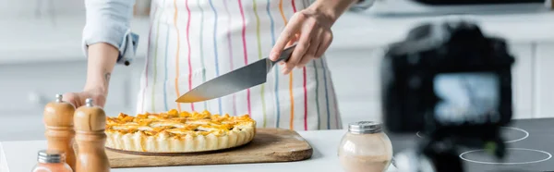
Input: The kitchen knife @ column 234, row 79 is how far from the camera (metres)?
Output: 2.397m.
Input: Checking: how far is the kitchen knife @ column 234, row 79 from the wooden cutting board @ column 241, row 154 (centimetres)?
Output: 16.1cm.
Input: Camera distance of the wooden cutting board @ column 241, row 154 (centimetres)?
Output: 230.8cm.
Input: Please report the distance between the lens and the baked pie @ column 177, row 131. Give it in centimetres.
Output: 237.1cm.
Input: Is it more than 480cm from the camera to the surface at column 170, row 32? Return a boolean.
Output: False
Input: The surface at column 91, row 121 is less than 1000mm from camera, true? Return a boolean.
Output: False
